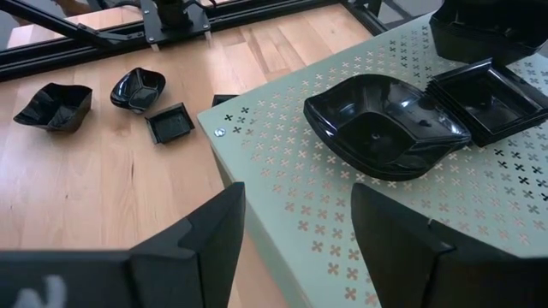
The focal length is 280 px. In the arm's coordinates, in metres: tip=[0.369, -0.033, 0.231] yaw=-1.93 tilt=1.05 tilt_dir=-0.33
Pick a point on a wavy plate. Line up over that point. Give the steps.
Wavy plate: at (385, 124)
Spot straight below the gripper: (297, 263)
Gap right in the picture ≈ 0.066 m
Gap up in the picture ≈ 0.083 m
Picture right, in the arm's axes = (cos(yaw), sin(yaw)) = (cos(-1.93), sin(-1.93)) = (-0.352, -0.936)
Picture up, in the arm's axes = (-sin(yaw), cos(yaw)) = (0.936, -0.352)
Move = gap right × picture right + gap up × picture up = 0.066 × (-0.352, -0.936) + 0.083 × (0.936, -0.352) = (0.054, -0.091) m
New position = tip + move = (0.369, -0.033) + (0.054, -0.091) = (0.423, -0.124) m
Distance to move = √(0.054² + (-0.091)²) = 0.106 m
Lined up before moving (within 0.02 m)? 0.106 ≥ 0.02, so no
